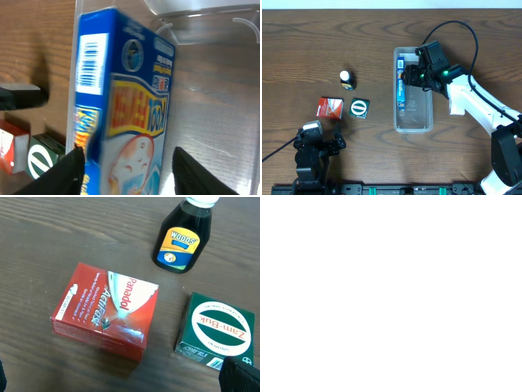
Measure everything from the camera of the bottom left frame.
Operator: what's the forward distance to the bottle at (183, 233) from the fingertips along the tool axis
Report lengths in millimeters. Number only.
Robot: 167
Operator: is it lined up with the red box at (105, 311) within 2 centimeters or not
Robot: No
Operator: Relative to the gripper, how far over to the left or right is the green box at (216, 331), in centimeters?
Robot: right by 10.3
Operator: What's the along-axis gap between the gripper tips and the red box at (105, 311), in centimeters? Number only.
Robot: 10.5
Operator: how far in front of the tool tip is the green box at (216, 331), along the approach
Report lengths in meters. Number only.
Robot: 0.101
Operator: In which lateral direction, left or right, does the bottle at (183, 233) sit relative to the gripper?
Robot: right
